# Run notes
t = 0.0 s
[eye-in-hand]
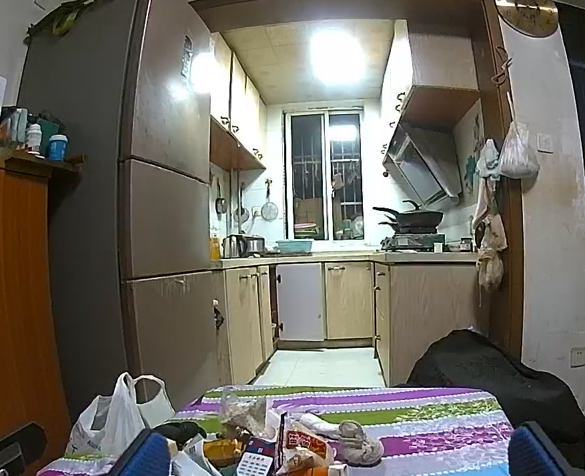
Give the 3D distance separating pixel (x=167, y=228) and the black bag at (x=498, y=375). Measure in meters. approximately 1.33m
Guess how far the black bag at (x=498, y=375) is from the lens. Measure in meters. approximately 1.38m
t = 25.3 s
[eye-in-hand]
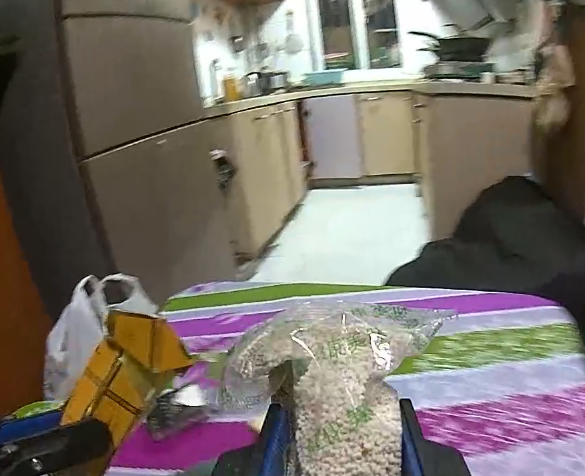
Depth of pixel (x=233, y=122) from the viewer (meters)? approximately 1.76m
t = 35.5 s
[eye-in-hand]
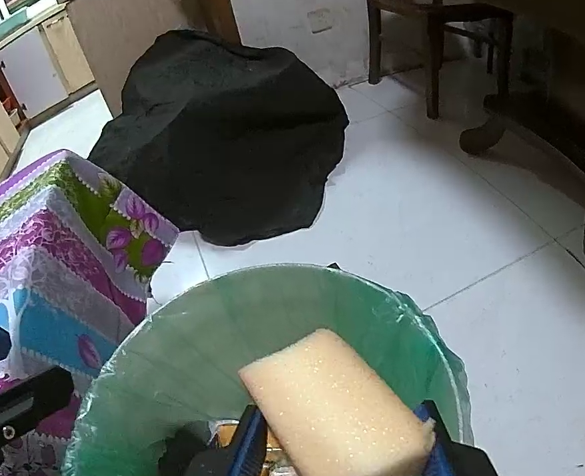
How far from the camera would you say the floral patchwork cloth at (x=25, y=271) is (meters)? approximately 0.33m
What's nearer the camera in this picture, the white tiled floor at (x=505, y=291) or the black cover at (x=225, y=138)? the white tiled floor
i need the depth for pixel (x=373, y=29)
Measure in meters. approximately 1.46m
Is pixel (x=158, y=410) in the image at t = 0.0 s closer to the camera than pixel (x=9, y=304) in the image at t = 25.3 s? no
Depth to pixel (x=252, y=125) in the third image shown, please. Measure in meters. approximately 1.15m
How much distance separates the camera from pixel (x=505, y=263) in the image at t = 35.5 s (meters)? approximately 0.83m
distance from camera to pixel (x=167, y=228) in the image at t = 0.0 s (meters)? approximately 1.31m
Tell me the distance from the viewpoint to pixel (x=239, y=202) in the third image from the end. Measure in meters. approximately 3.99m
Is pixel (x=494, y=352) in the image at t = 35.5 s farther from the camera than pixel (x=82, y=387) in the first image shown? no
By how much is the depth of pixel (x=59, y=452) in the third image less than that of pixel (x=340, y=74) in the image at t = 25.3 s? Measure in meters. 2.87m
